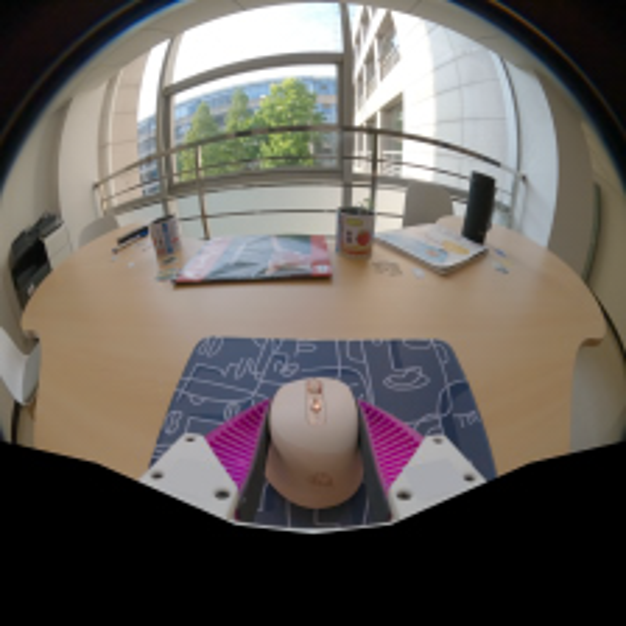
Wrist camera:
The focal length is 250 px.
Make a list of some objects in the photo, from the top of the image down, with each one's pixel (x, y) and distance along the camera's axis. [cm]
black rectangular speaker: [482, 188], 49.1 cm
white chair: [426, 202], 120.6 cm
printed mug: [356, 224], 42.1 cm
printed mug: [166, 241], 48.8 cm
open magazine: [442, 250], 48.2 cm
open magazine: [250, 255], 45.7 cm
dark blue mouse pad: [423, 384], 22.3 cm

